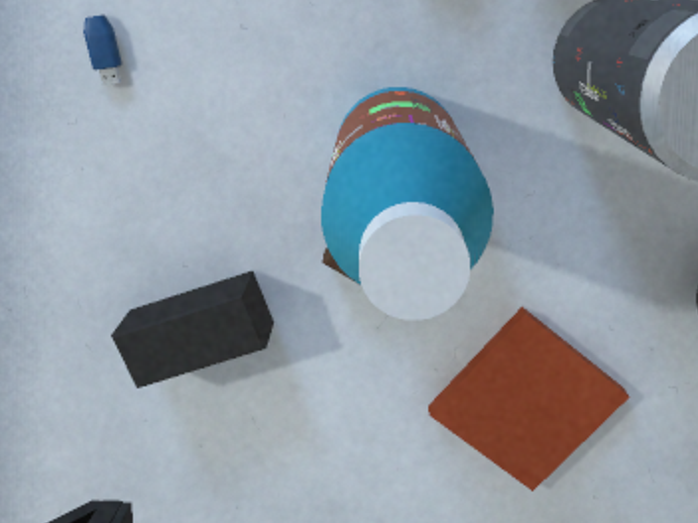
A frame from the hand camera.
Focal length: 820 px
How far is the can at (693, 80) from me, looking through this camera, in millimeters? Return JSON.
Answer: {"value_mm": 230}
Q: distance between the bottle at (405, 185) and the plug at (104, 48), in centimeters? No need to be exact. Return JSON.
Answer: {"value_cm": 18}
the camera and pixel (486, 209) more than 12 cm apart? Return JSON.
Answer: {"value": true}
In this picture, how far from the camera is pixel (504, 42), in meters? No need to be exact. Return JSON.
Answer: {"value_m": 0.36}
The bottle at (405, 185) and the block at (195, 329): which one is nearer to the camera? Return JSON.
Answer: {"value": "bottle"}
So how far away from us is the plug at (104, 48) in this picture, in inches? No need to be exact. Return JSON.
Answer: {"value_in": 14}
